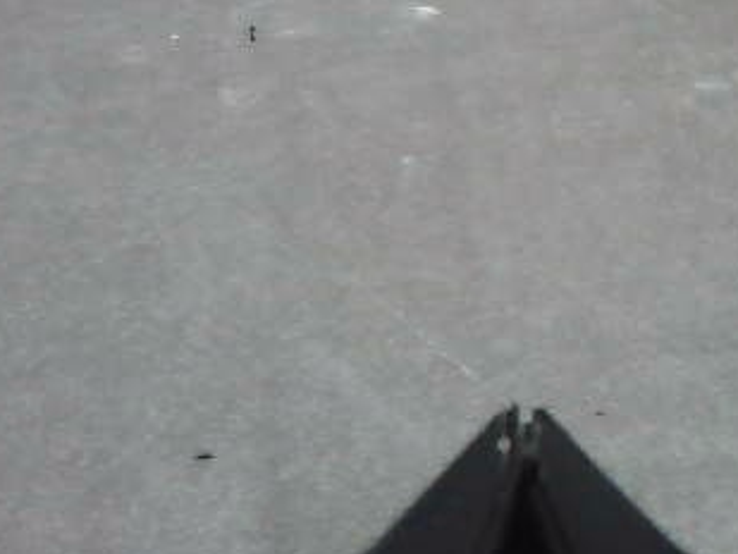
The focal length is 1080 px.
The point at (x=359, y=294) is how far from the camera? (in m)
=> Roughly 0.328 m.
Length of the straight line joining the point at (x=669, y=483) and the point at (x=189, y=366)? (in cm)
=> 13.4 cm
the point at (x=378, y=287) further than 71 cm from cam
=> no
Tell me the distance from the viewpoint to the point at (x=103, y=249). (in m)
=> It's 0.358 m away.
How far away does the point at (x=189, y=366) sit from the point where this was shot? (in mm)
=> It's roughly 310 mm from the lens.
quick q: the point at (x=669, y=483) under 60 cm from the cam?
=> yes
